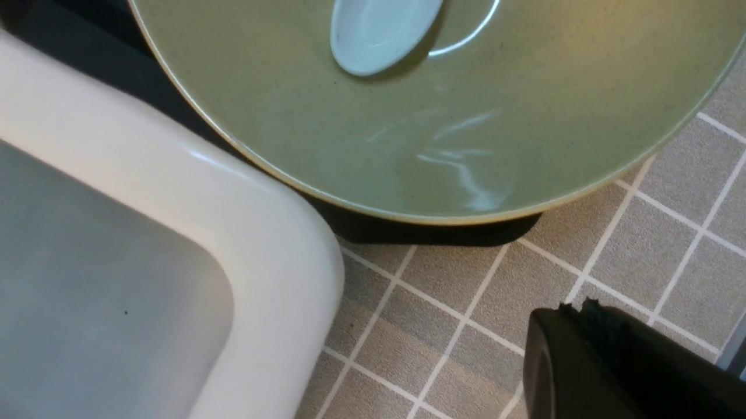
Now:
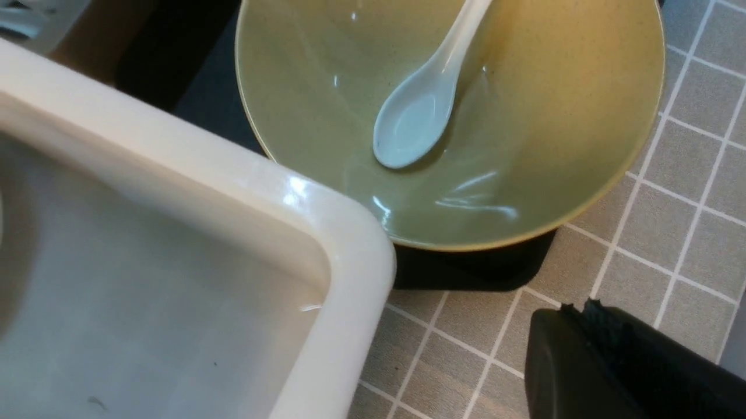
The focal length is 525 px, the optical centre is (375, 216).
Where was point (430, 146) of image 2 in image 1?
[412, 46]
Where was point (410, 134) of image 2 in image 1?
[383, 24]
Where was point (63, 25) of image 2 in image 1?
out of view
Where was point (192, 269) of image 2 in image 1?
[92, 194]
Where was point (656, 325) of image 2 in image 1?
[662, 288]
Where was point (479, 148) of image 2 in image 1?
[476, 50]
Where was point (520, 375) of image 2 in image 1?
[496, 338]
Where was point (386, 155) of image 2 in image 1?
[348, 53]
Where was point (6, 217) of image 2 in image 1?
out of view
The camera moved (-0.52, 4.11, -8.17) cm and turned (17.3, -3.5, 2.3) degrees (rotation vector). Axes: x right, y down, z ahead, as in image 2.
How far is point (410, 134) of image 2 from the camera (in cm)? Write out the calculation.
Same point in image 1: (383, 24)
Lens distortion: small
Corrected for the turn = (383, 24) rotated by (-17.3, 3.5, -2.3) degrees = (410, 189)
Disparity in y = 189 - 134 = 55 px
Pixels from centre = 189 - 216 = -27 px
Depth = (focal length * move down - pixels from centre * move ahead) / disparity = (525 * 4.11 - (-27) * (-8.17)) / 55 = (2157.75 - 220.59) / 55 = 1937.16 / 55 = 35.2 cm
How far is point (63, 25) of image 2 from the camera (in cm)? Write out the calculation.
Same point in image 1: out of view, so can't triangulate
Estimated depth ~ 30.0 cm
